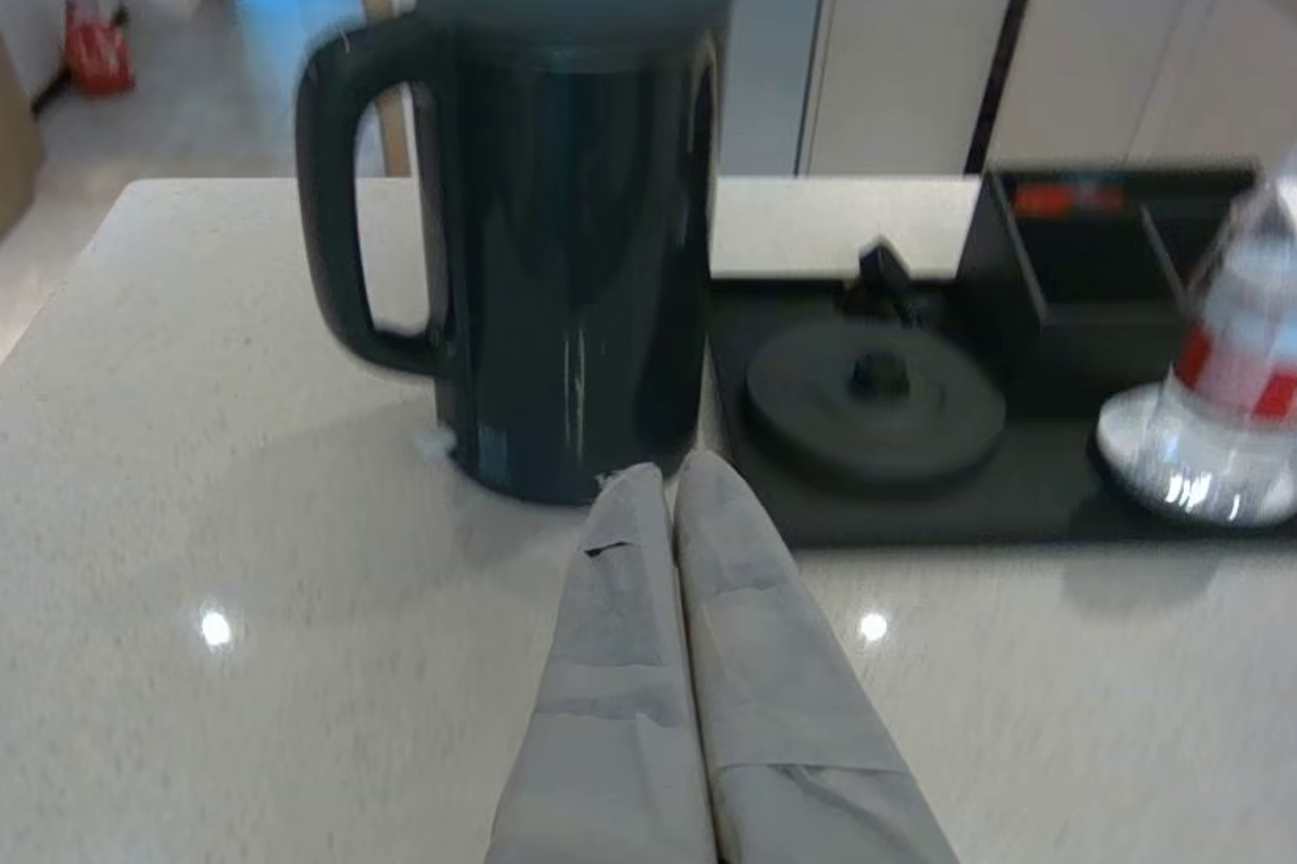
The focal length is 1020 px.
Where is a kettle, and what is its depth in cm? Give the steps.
Location: (576, 244)
Edges: (301, 213), (709, 247)
Apparent span = √((709 - 301)² + (247 - 213)²) = 409 px
Real span ≈ 18.0 cm
Distance = focal length · real span / apparent span = 1020 · 18.0 / 409 = 44.9 cm
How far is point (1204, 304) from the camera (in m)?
0.466
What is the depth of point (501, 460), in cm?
50.8
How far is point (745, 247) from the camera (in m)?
0.718
